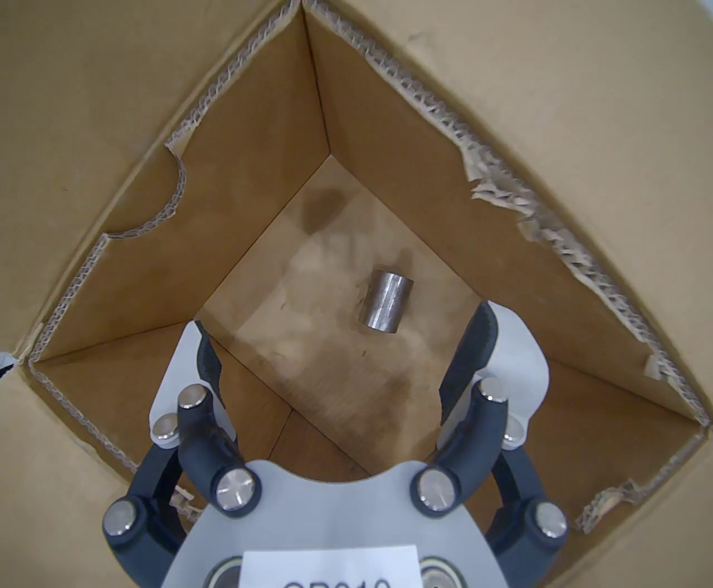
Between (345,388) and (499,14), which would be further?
(345,388)

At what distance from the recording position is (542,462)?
186 millimetres

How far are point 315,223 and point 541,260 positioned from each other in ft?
0.626

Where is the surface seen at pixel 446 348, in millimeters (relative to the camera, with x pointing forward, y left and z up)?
(274, -101, -55)

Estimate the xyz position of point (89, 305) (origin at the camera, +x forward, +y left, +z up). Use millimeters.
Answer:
(140, 138, -5)

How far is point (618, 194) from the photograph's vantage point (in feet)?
0.348

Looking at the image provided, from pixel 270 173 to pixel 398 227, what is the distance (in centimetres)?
12.8

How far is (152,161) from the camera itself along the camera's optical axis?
0.114 meters

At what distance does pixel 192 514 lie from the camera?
0.141 meters

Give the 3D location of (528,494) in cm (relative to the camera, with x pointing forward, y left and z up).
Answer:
(7.0, -5.0, -5.4)

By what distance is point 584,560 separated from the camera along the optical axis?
13.0 centimetres

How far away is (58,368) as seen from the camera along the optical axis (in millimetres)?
142

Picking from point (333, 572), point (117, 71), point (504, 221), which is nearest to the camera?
point (333, 572)

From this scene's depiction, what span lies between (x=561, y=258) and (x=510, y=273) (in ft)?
0.183

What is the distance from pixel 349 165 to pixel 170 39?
0.534ft

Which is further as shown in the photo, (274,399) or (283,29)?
(274,399)

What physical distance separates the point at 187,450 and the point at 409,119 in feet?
0.493

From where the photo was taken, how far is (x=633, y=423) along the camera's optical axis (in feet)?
0.513

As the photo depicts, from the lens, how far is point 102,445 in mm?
134

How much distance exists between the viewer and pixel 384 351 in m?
0.275

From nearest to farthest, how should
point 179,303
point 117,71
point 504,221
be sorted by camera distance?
point 117,71 → point 504,221 → point 179,303

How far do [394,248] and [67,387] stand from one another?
0.252 metres
